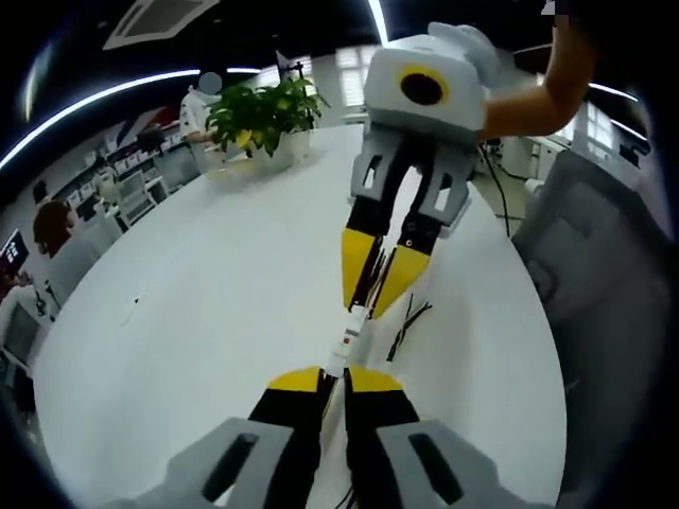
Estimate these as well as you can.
Prompt: is pixel [338, 111] behind the potted plant at [260, 106] depth-wise
A) Yes
B) No
Response: A

Prompt: the camera and pixel [330, 298] more than 450 mm apart?
A) No
B) Yes
Response: A

Prompt: Pixel [482, 352]: less than 70 mm from camera?
A) No
B) Yes
Response: A

Prompt: Which is nearer to us in this shot, pixel [509, 176] or pixel [505, 313]?
A) pixel [509, 176]
B) pixel [505, 313]
Response: B

Prompt: Give me the depth of pixel [250, 425].
A) 28 mm
B) 51 mm
Response: B

